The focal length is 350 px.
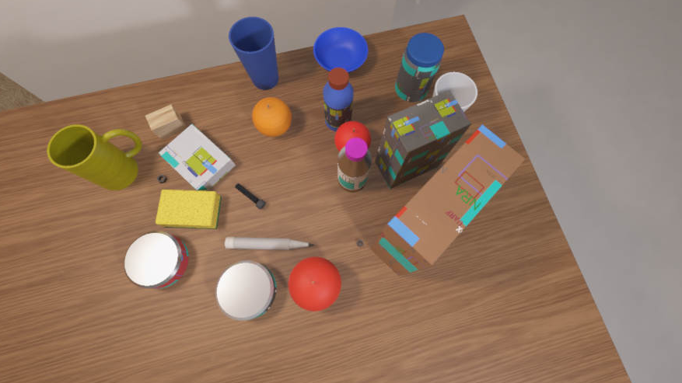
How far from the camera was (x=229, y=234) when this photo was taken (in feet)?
1.851

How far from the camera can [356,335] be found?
0.521m

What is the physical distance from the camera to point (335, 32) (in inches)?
25.75

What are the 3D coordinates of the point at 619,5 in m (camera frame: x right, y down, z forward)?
(1.320, -0.884, 1.629)

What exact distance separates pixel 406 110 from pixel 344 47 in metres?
0.284

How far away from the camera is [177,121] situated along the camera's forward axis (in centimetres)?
58.9

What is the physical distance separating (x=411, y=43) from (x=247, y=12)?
630 millimetres

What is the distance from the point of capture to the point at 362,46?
0.648m

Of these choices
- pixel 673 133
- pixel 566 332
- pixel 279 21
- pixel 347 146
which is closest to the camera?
pixel 347 146

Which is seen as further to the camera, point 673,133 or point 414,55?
point 673,133

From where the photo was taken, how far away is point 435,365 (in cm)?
51.0

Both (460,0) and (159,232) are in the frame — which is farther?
(460,0)

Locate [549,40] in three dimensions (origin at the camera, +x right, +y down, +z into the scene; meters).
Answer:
(0.947, -0.685, 1.564)

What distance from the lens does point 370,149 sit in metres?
0.610

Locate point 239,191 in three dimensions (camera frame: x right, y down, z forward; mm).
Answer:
(-168, 0, 578)

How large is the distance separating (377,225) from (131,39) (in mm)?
881

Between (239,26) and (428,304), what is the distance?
531mm

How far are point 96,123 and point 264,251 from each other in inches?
15.23

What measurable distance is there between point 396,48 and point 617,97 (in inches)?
53.52

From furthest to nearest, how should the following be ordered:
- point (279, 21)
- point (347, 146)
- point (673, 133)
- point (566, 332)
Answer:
point (673, 133)
point (279, 21)
point (566, 332)
point (347, 146)

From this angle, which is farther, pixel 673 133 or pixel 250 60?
pixel 673 133

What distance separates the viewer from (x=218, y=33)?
1.012m

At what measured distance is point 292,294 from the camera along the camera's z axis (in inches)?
19.20
